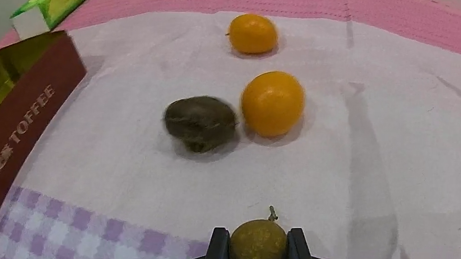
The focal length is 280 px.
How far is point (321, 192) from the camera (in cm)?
14.5
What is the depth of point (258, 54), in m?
0.220
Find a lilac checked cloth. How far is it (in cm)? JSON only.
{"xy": [78, 252], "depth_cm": 12.8}
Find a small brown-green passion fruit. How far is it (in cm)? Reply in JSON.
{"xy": [259, 250], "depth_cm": 10.1}
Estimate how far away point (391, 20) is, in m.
0.263
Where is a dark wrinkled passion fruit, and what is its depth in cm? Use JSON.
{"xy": [200, 124], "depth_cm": 14.2}
